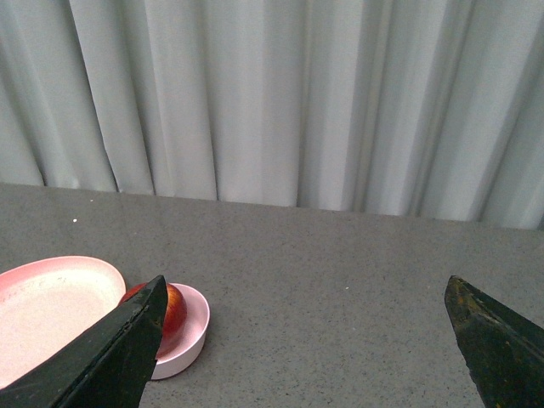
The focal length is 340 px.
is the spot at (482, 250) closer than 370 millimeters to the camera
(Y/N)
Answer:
N
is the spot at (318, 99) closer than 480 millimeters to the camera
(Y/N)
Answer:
N
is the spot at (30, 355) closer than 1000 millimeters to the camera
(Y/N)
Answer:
Y
